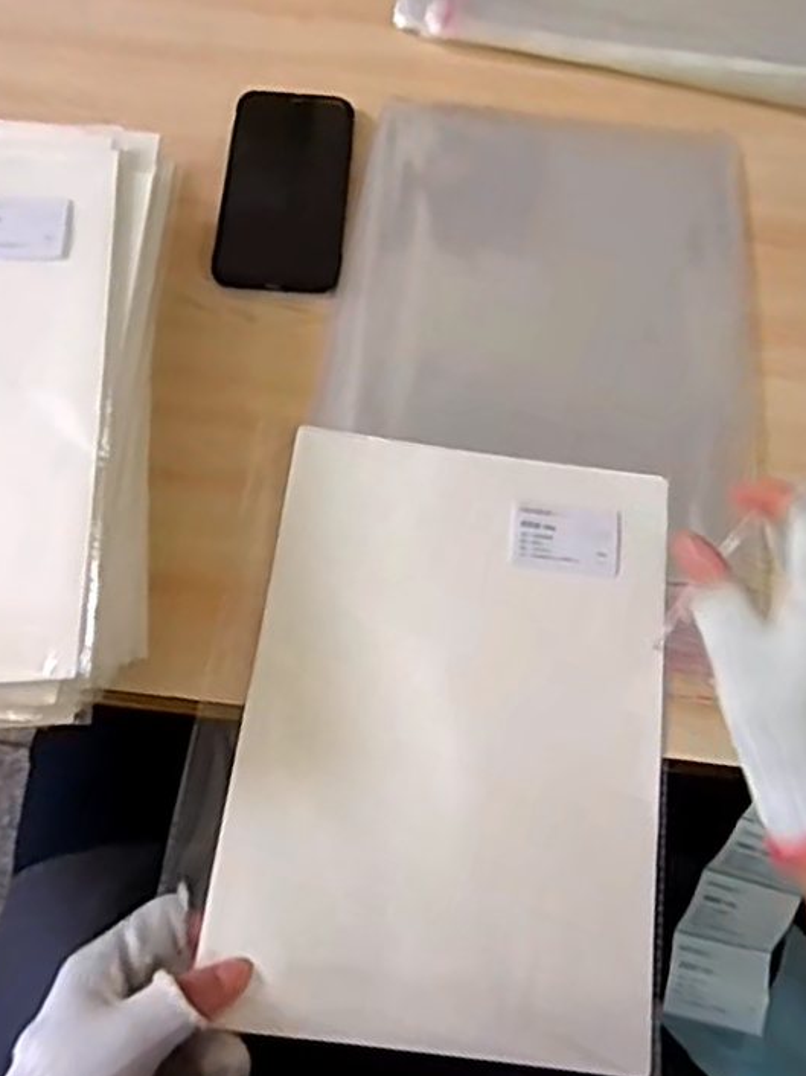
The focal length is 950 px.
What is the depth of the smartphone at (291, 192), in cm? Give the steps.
Edges: (294, 93), (272, 293)
Real size parallel to the image plane ≈ 13.3 cm
Size in pixels = √((294 - 272)² + (293 - 93)²) = 201 px
Depth = focal length · real size / size in pixels = 950 · 13.3 / 201 = 62.9 cm
